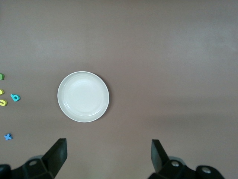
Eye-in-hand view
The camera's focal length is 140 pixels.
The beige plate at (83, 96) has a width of twenty centimetres.
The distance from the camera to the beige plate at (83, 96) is fifty-seven centimetres.
